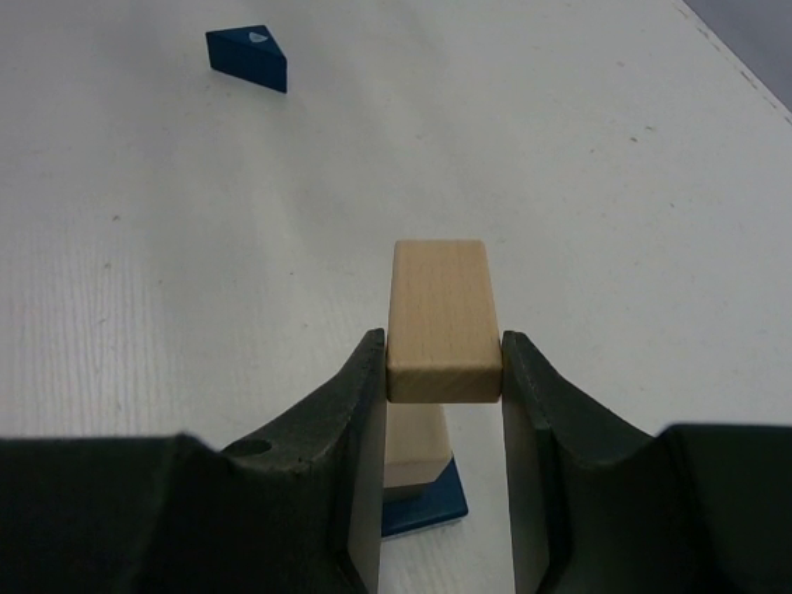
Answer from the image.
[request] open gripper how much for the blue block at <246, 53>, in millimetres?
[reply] Roughly 34 millimeters.
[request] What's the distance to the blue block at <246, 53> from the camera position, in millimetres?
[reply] That's 371 millimeters.
